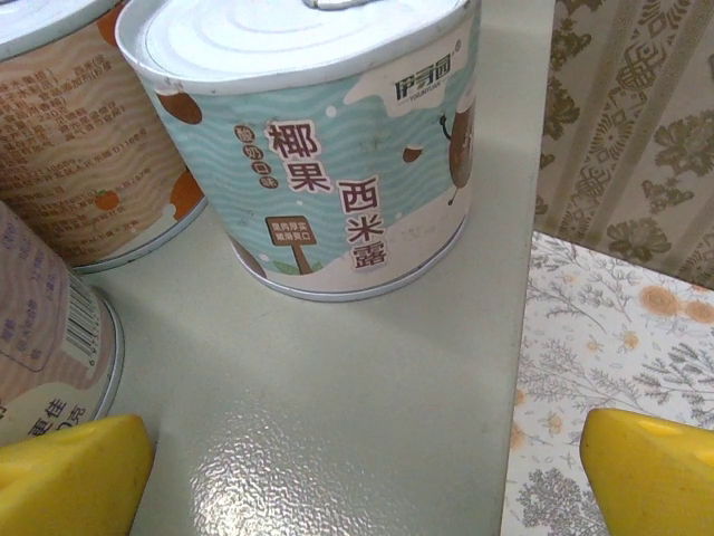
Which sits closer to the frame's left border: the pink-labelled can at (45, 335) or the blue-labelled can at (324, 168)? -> the pink-labelled can
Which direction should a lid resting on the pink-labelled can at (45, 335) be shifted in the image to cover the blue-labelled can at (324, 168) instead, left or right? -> right
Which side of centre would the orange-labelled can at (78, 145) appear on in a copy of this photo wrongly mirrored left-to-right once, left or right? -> right
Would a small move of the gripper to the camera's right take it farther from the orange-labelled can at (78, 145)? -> yes
